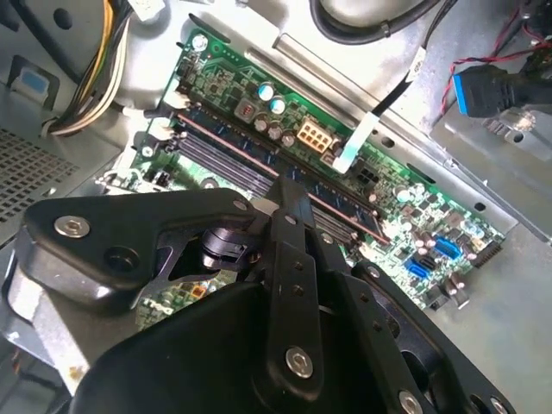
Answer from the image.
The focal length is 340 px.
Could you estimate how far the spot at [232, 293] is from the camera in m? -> 0.082 m
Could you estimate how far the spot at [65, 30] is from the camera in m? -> 0.188 m
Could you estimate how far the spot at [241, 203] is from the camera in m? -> 0.117 m
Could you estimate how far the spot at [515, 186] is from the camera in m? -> 0.136 m
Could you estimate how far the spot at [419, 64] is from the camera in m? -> 0.174 m
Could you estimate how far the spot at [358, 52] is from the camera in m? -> 0.194 m
